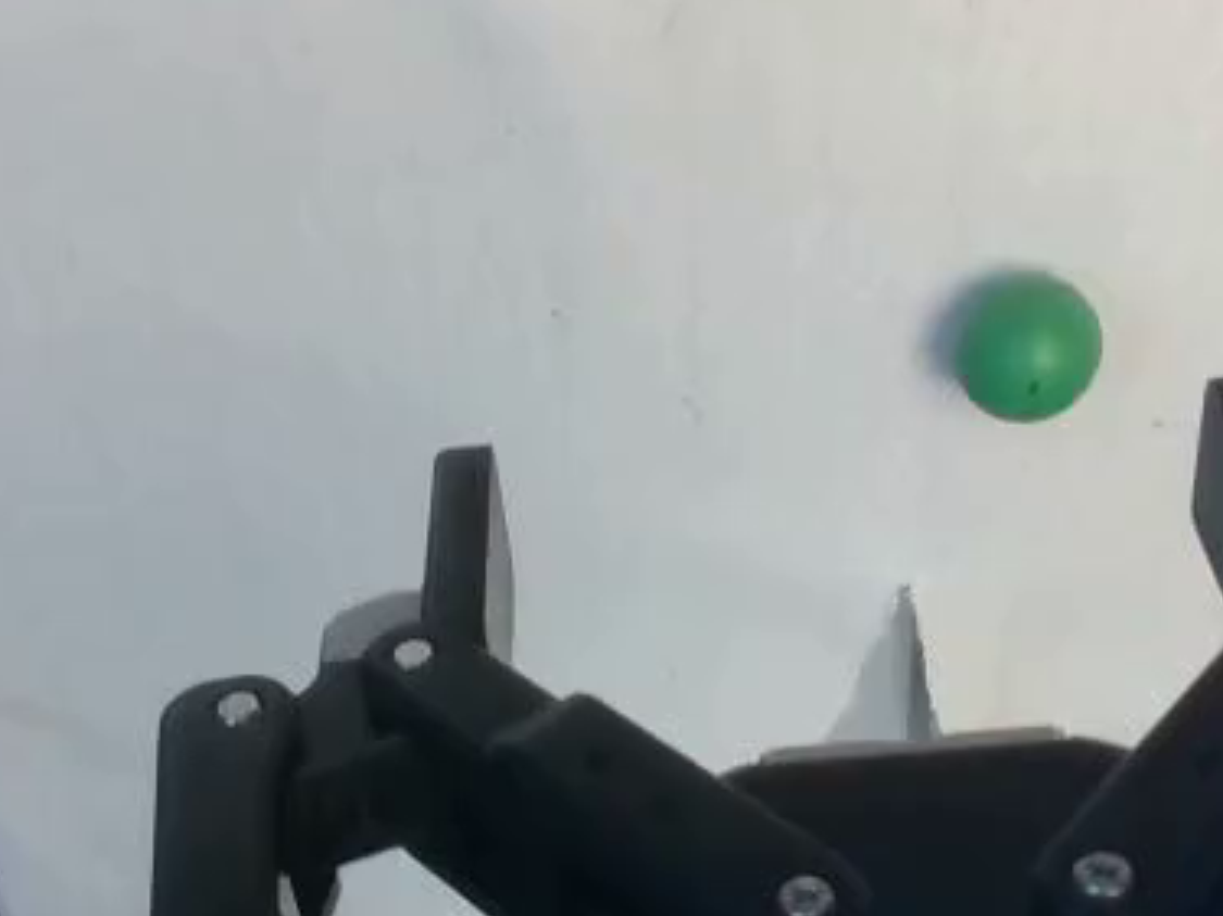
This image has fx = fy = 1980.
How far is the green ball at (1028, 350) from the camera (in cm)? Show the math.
Physical size ≈ 4.2 cm
Edges: (1028, 275), (1028, 418)
Apparent size = 418 - 275 = 143 px
Distance = focal length * physical size / apparent size = 1980 * 4.2 / 143 = 58.2 cm
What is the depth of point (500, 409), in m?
0.646
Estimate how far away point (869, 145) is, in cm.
57.8
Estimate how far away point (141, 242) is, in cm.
60.5
